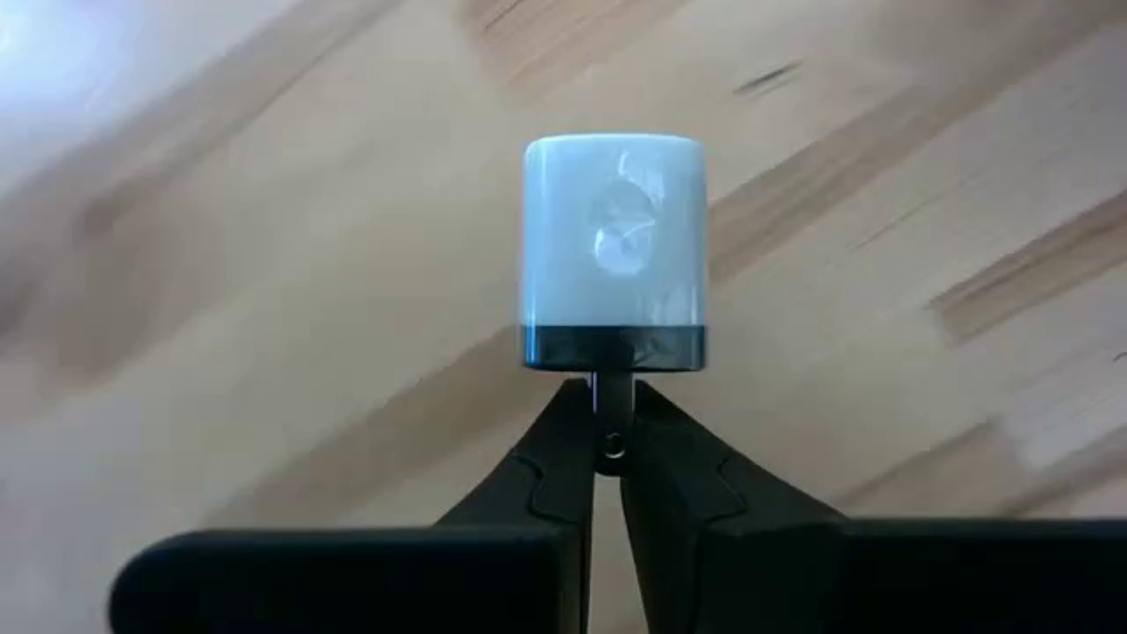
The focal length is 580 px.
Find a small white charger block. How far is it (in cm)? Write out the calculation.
Pixel: (617, 201)
Endpoints: (614, 134), (614, 368)
Size in the image = 368 − 134 = 234 px
True size ≈ 3.7 cm
Distance from the camera = focal length × true size / size in the image = 580 × 3.7 / 234 = 9.2 cm
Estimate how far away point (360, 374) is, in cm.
14.3
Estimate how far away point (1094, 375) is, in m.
0.123
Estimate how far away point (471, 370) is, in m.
0.140
